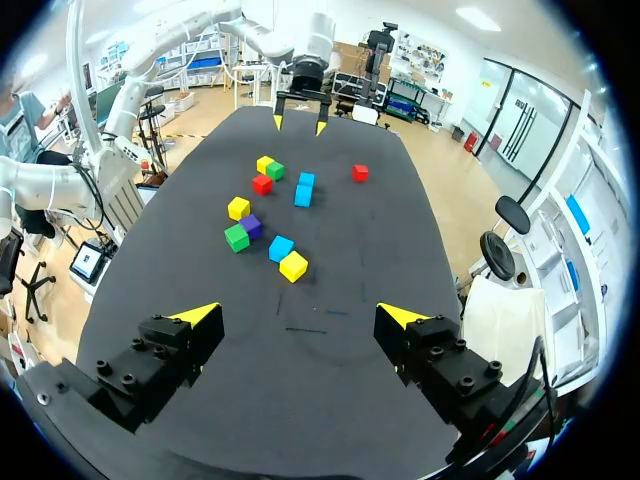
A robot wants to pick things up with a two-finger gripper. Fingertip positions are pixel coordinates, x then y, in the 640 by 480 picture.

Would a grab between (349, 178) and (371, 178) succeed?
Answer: Yes

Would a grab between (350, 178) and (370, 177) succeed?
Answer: Yes

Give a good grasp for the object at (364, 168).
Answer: [[349, 167], [368, 185]]

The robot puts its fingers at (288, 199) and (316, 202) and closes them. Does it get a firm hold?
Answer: Yes

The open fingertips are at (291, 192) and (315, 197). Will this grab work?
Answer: Yes

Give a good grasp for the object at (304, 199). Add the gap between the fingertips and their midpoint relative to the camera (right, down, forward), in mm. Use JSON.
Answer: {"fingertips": [[290, 197], [314, 201]], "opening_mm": 50, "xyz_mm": [-7, -68, 428]}

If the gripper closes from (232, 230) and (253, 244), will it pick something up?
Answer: Yes

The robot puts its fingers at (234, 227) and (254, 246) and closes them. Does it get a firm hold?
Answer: Yes

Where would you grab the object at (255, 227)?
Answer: [[224, 235], [240, 255]]

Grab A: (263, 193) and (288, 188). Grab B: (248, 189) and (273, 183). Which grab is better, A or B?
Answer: B

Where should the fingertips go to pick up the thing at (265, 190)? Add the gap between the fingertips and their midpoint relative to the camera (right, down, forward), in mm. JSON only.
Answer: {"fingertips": [[248, 184], [277, 188]], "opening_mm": 64, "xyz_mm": [-91, -98, 437]}

